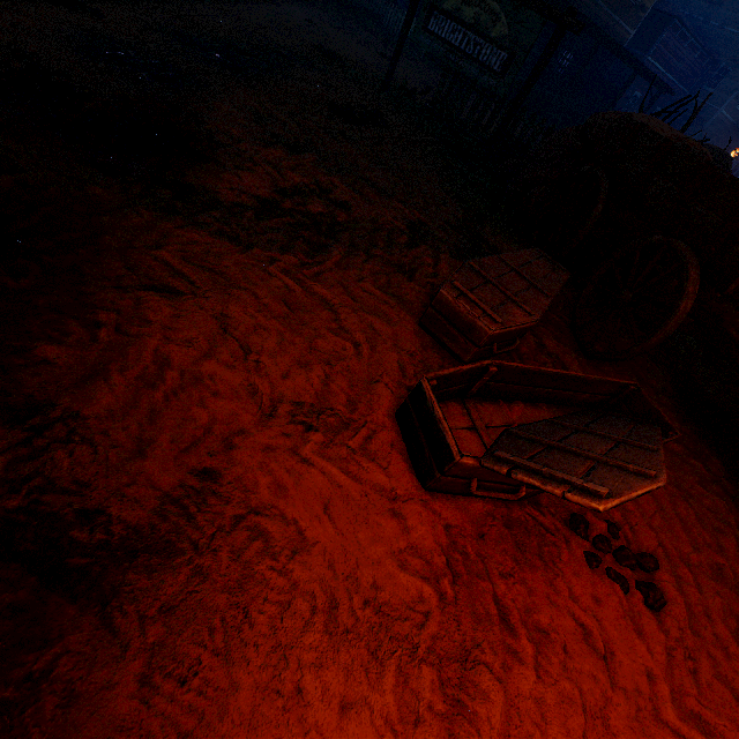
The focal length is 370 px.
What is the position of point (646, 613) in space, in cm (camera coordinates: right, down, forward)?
(144, 127, 192)

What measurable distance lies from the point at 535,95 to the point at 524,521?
872 inches

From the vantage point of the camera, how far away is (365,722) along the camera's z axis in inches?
47.9

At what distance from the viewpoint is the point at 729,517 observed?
278 centimetres

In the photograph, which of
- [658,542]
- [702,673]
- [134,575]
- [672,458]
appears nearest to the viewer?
[134,575]

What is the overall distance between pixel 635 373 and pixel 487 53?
6295 millimetres

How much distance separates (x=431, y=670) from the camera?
1.39 meters

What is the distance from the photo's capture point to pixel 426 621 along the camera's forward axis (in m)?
1.49

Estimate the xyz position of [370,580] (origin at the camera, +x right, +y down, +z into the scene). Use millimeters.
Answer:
(2, 870, 1525)

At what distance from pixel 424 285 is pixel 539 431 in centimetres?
164

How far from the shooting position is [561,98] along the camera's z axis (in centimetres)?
1833

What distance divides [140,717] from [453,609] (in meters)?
1.15

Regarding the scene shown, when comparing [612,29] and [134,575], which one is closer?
[134,575]

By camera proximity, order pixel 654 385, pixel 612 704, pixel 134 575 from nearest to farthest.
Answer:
pixel 134 575 < pixel 612 704 < pixel 654 385

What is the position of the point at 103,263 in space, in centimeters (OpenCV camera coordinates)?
(-147, -58, 204)

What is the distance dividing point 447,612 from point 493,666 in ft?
0.79

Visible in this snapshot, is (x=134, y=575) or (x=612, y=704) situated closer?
(x=134, y=575)

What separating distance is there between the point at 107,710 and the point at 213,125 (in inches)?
157

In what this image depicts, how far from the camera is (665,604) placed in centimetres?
200

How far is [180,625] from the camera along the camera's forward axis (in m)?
1.21

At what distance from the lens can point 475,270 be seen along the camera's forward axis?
9.59ft

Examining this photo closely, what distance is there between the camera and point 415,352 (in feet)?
8.52
